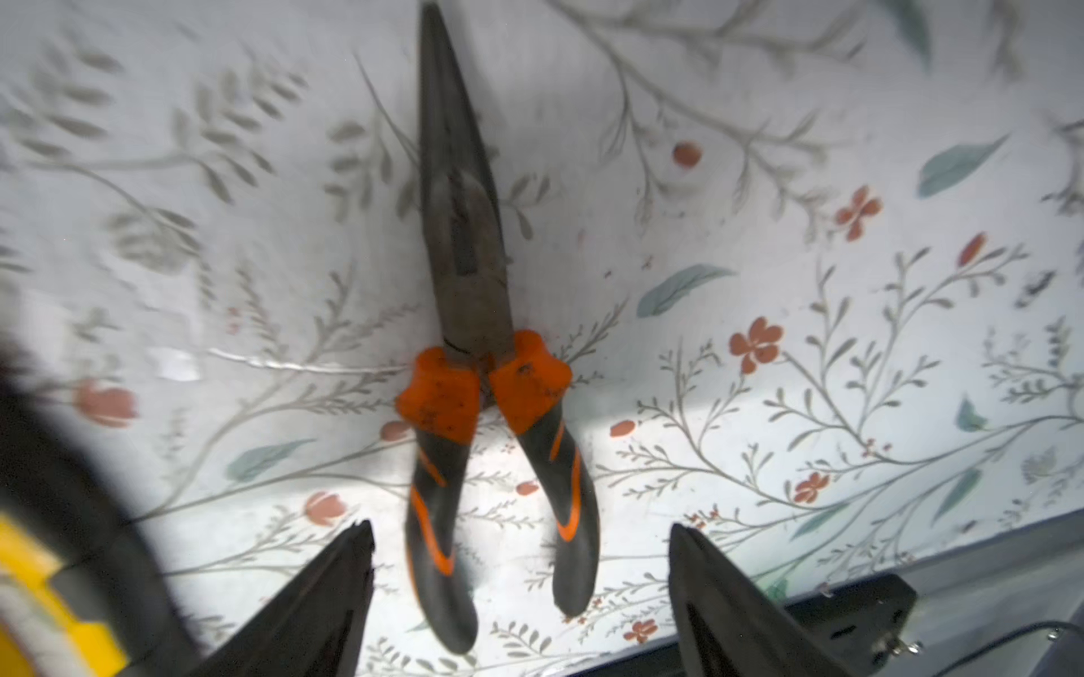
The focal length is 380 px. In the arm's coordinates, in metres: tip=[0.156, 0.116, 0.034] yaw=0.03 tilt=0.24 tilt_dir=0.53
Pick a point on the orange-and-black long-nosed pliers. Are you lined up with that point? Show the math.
Orange-and-black long-nosed pliers: at (494, 358)
Going straight down, the gripper lands at: (508, 466)
Gap right in the image ≈ -0.006 m
Gap up in the image ≈ 0.042 m
Image right, in the arm's axes = (cos(yaw), sin(yaw)) = (cos(0.03), sin(0.03)) = (1.000, 0.030)
Image up, in the arm's axes = (-sin(yaw), cos(yaw)) = (-0.030, 1.000)
Move = gap right × image right + gap up × image up = -0.006 × (1.000, 0.030) + 0.042 × (-0.030, 1.000) = (-0.007, 0.042) m
Goal = tip + move = (0.156, 0.116) + (-0.007, 0.042) = (0.149, 0.158) m
Length of the move = √((-0.007)² + 0.042²) = 0.043 m
Lined up (within 0.02 m)? 0.043 ≥ 0.02, so no
